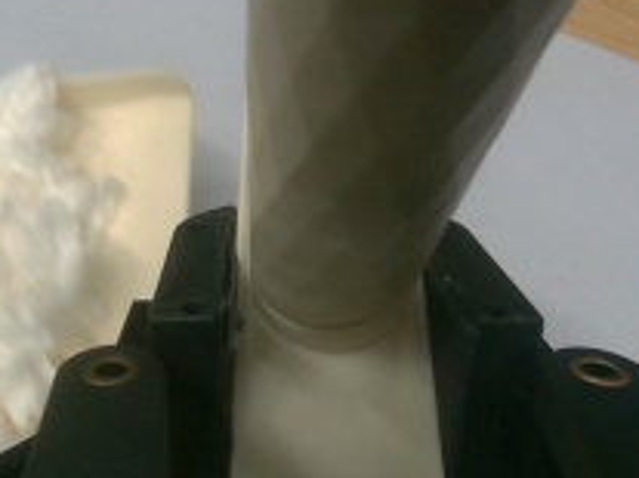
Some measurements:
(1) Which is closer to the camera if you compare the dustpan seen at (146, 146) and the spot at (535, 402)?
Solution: spot at (535, 402)
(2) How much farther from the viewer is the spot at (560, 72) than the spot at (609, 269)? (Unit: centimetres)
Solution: 7.0
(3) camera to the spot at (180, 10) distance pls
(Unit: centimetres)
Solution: 38.4
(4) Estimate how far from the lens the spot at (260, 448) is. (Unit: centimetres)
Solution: 7.9
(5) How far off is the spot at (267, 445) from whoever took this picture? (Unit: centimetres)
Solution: 7.9
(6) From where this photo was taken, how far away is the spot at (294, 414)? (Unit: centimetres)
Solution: 8.1
